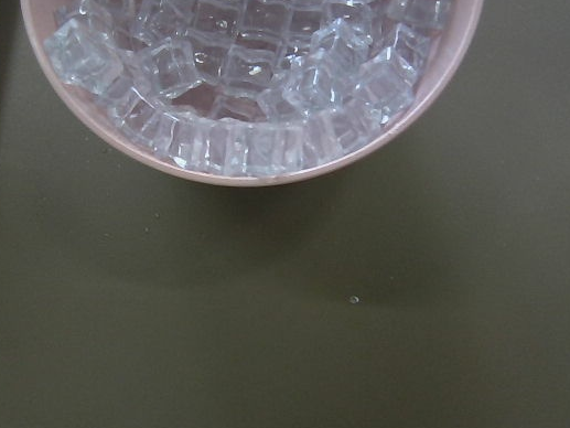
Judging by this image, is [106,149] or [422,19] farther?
[106,149]

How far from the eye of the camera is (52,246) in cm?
30.0

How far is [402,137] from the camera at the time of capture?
305 mm

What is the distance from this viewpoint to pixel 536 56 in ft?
1.015

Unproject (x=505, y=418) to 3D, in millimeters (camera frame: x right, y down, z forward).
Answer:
(121, 112, 286)

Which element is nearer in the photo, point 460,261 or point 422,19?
point 422,19

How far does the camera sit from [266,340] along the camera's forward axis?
29.2cm

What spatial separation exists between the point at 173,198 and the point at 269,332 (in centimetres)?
9.6

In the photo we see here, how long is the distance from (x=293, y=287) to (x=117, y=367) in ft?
0.364

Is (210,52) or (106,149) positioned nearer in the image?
(210,52)

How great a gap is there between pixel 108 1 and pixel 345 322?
0.209m

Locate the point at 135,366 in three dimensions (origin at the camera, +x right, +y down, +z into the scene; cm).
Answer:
(-8.6, 8.7, 29.1)

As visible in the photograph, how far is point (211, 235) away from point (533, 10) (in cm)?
23.6

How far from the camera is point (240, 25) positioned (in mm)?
263

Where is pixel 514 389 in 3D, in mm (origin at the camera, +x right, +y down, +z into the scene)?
(126, 97, 288)

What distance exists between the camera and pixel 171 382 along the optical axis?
29.0cm

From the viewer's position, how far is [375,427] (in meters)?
0.286

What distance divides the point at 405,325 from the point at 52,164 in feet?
0.751

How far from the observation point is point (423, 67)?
24.0 cm

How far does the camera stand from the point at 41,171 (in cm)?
30.6

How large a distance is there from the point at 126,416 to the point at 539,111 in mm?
296
